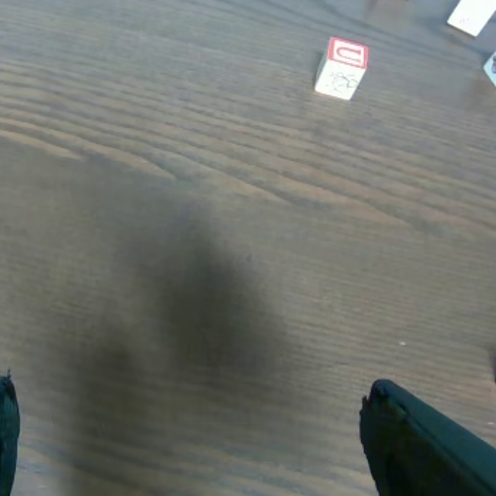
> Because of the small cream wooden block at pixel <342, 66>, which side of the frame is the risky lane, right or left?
Right
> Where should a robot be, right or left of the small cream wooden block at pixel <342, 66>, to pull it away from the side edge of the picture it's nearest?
Left
